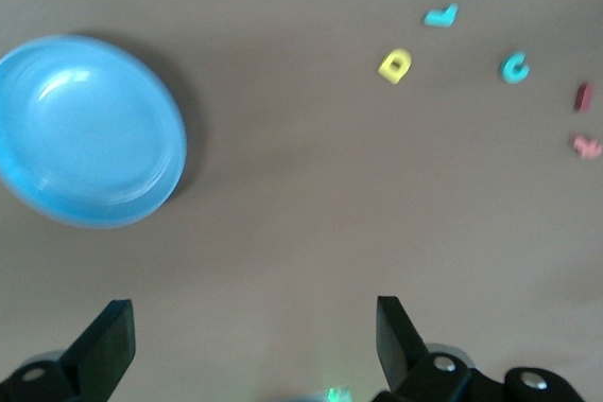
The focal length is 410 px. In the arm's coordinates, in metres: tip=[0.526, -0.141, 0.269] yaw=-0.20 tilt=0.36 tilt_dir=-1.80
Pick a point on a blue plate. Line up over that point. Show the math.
Blue plate: at (81, 126)
Where the gripper would land: (273, 97)
Offset right in the image ~ -0.196 m
Offset up in the image ~ -0.025 m
Image right, in the arm's axes = (cos(yaw), sin(yaw)) = (cos(-0.20), sin(-0.20)) = (0.980, -0.199)
Image up, in the arm's axes = (-sin(yaw), cos(yaw)) = (0.199, 0.980)
Move = offset right * image right + offset up * image up = -0.196 * (0.980, -0.199) + (-0.025) * (0.199, 0.980) = (-0.197, 0.015) m
Goal = tip + move = (0.526, -0.141) + (-0.197, 0.015) = (0.329, -0.126) m
Length of the move = sqrt((-0.197)**2 + 0.015**2) = 0.198 m
Lined up before the move (within 0.02 m)? 0.198 >= 0.02, so no
